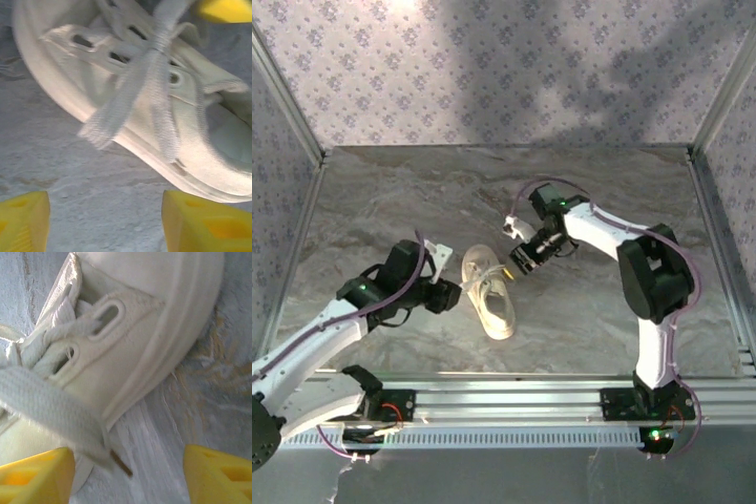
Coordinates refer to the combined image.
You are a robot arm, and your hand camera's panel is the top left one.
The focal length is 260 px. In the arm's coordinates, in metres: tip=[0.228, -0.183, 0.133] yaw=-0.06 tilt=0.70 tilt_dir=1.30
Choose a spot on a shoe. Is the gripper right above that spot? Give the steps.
Shoe: pixel (151, 88)
Spot straight below the gripper: (80, 186)
Error right in the image ≈ 0.036 m
Error up in the image ≈ 0.059 m
Image right, in the arm's axes = (cos(yaw), sin(yaw)) = (cos(-0.06), sin(-0.06)) = (0.998, -0.060)
Image up, in the arm's axes = (-sin(yaw), cos(yaw)) = (0.060, 0.998)
Move = error right × image right + error up × image up = 0.036 × (0.998, -0.060) + 0.059 × (0.060, 0.998) = (0.039, 0.057) m
New position = tip + move = (0.228, -0.183) + (0.039, 0.057) = (0.267, -0.126) m
Length of the move = √(0.039² + 0.057²) = 0.069 m
Lined up (within 0.02 m)? 0.069 ≥ 0.02, so no
